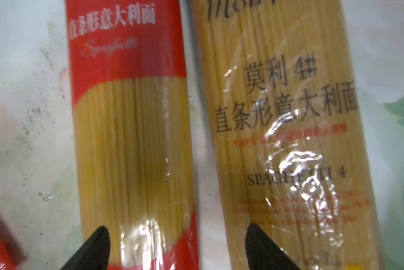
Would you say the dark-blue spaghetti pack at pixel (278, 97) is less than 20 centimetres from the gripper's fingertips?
Yep.
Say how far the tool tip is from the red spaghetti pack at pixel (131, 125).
Around 6.0 centimetres to the red spaghetti pack at pixel (131, 125).
